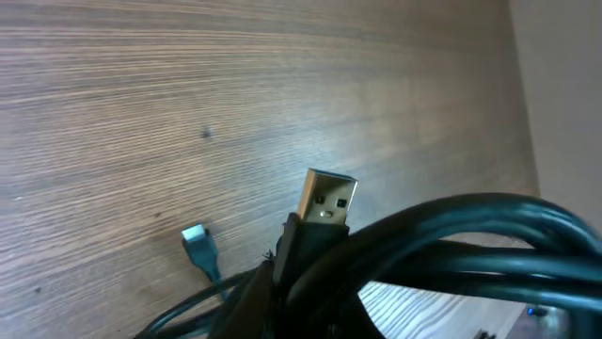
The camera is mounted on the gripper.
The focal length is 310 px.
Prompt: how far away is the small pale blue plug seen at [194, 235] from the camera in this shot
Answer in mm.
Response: 239 mm.

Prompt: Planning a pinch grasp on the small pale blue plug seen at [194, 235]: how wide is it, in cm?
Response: 2.1 cm.

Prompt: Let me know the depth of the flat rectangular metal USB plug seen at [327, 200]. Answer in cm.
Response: 7.6 cm.

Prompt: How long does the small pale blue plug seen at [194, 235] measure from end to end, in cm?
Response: 5.0 cm.

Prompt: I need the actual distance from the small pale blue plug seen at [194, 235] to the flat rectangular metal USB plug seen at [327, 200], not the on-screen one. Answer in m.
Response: 0.192 m.

